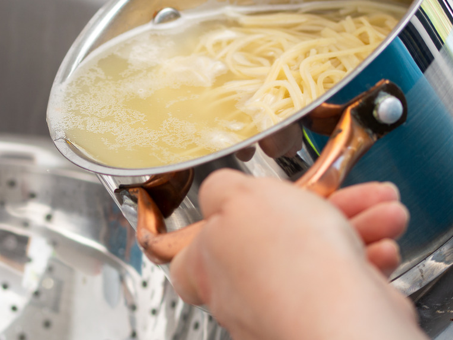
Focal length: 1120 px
The distance from the camera to point (48, 313) minus the distance to the pot handle located at (318, 176) comes out to 223 millimetres.
The Euclidean distance from point (69, 237) to the pot handle located at (318, 176) measures 246 millimetres.
When point (69, 237) and point (3, 3) are compared by distance to the camera, the closer is point (69, 237).
A string stretched from point (48, 313) to point (105, 62) would measure 161 millimetres.
The distance from the camera to point (105, 62) is 465 millimetres.
